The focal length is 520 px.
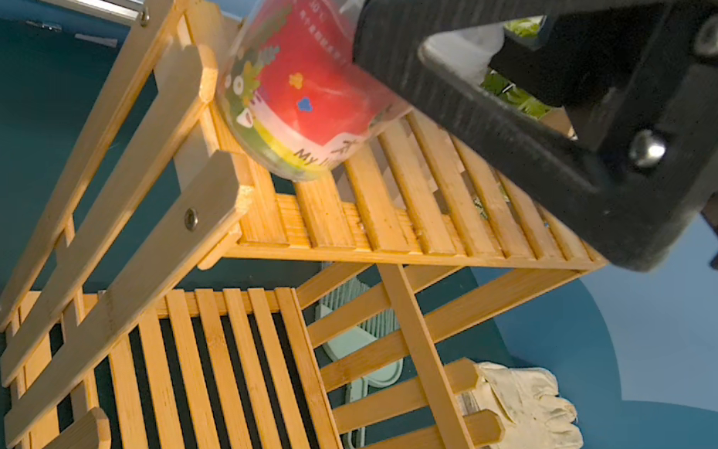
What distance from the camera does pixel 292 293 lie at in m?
0.515

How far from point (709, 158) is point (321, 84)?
8.0 cm

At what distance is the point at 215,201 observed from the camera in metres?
0.142

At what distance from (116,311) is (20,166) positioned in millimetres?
280

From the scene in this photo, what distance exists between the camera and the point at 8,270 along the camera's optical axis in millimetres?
335

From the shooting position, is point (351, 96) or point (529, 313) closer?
point (351, 96)

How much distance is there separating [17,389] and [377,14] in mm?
316

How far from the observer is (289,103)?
150 mm

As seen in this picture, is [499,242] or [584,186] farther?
[499,242]

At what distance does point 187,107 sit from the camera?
154 millimetres

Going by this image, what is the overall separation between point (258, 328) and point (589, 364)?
0.499 meters

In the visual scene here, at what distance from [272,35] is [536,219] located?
19.3 centimetres

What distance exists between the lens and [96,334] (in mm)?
198

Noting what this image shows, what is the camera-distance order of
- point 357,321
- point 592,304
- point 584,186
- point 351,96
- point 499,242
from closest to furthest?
1. point 584,186
2. point 351,96
3. point 499,242
4. point 357,321
5. point 592,304

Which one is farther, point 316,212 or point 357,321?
point 357,321

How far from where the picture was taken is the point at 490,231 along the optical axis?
267mm

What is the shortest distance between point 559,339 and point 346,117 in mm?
735

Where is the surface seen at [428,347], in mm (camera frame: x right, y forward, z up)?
(46, 424, -88)

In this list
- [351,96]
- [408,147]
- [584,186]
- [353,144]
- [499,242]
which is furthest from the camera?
[499,242]

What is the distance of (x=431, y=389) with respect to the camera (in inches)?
16.55

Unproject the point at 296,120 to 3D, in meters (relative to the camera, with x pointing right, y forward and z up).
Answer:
(-0.019, 0.153, 0.028)

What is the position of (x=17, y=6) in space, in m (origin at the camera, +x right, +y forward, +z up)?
(-0.319, 0.426, 0.195)

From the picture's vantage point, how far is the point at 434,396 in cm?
41.9
